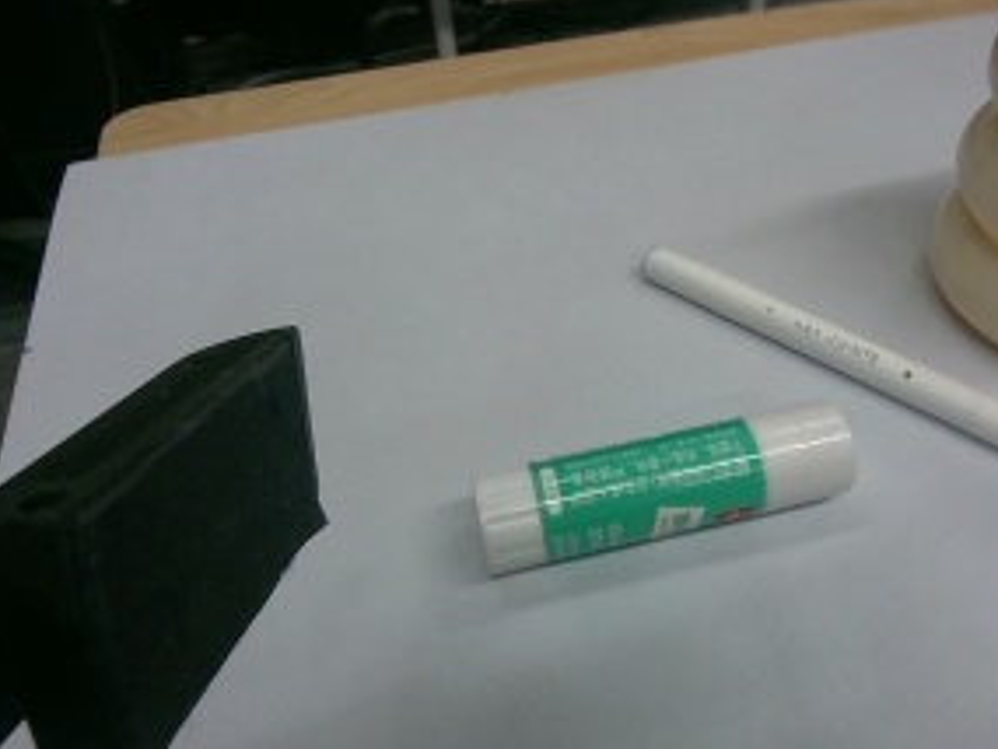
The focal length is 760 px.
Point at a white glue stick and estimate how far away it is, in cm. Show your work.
Pixel: (590, 502)
Edges: (482, 525), (851, 443)
Size in pixels = sqrt((851 - 482)^2 + (525 - 443)^2) = 378 px
Real size: about 9.5 cm
Depth = focal length * real size / size in pixels = 760 * 9.5 / 378 = 19.1 cm
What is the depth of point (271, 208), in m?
0.312
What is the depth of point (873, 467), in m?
0.217
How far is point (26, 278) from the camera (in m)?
1.163
